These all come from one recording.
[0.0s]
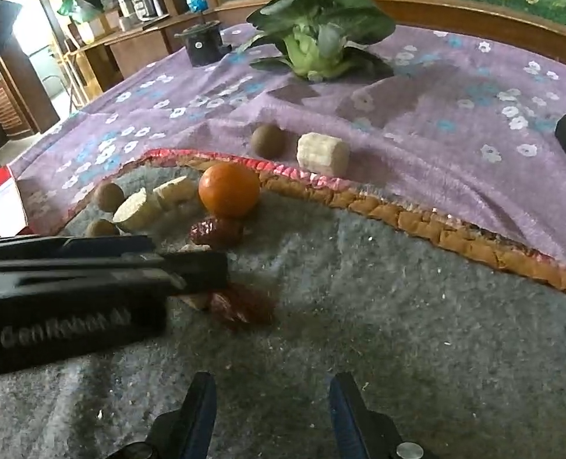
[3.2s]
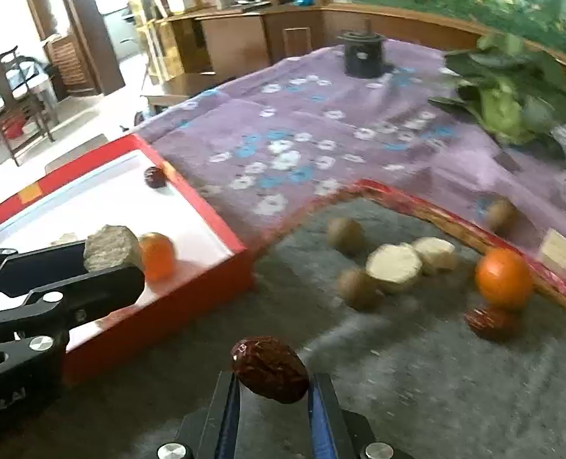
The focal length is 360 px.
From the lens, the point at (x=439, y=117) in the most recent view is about 377 mm away.
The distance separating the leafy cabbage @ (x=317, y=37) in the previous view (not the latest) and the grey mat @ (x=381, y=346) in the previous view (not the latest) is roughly 309 mm.
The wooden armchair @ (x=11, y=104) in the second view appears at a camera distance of 2203 mm.
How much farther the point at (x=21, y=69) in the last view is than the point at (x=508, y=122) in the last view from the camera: 1971 mm.
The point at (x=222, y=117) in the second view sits 426 mm from the camera.
